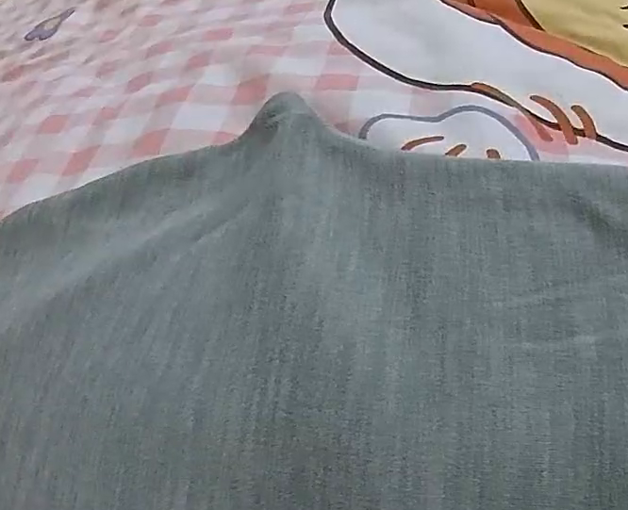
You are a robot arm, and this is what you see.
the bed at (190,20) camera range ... 33.9 centimeters
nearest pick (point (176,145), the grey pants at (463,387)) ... The grey pants at (463,387)
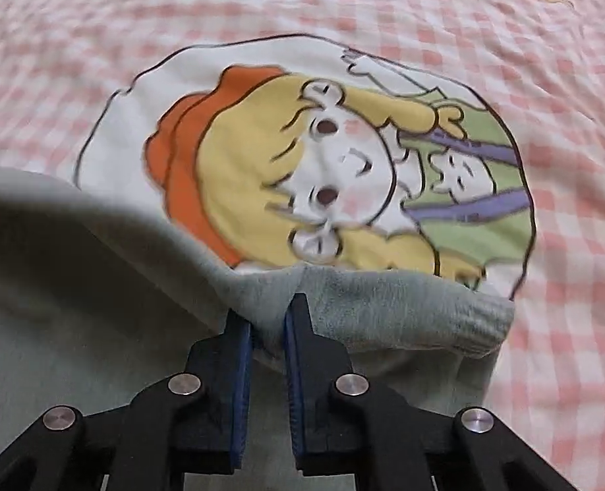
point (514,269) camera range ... 22.6 centimeters
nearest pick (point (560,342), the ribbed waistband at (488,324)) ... The ribbed waistband at (488,324)
